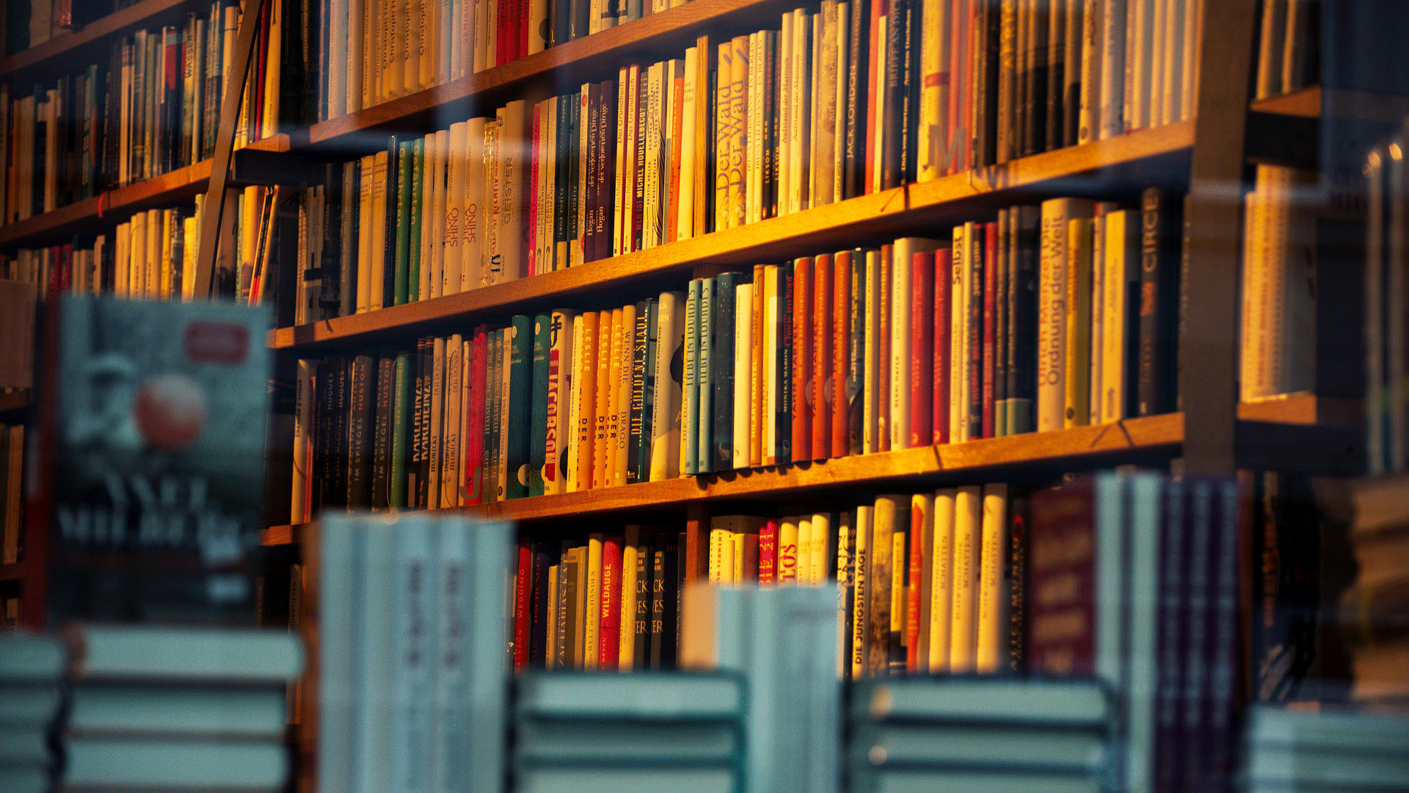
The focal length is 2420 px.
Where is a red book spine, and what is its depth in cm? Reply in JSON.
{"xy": [989, 324], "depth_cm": 237.7}
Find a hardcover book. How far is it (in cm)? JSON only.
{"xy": [154, 460], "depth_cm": 162.8}
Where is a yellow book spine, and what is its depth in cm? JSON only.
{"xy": [1078, 324], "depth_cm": 229.9}
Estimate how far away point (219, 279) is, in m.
3.081
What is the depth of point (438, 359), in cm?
292.0
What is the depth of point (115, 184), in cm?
317.8
